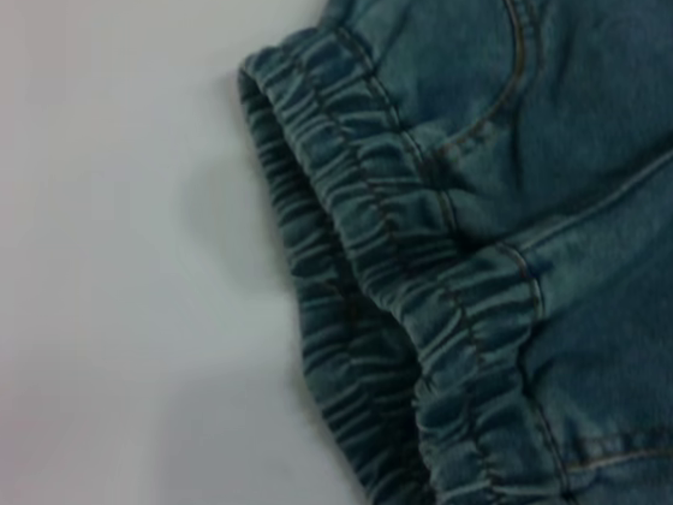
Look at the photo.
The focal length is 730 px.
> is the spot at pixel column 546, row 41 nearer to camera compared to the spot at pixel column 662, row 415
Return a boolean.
false
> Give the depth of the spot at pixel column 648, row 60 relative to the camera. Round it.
28 cm
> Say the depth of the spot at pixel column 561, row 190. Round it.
26 cm
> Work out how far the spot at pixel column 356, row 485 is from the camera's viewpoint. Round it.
24 cm
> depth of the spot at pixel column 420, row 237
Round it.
25 cm
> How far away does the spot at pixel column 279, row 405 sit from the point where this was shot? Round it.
25 cm
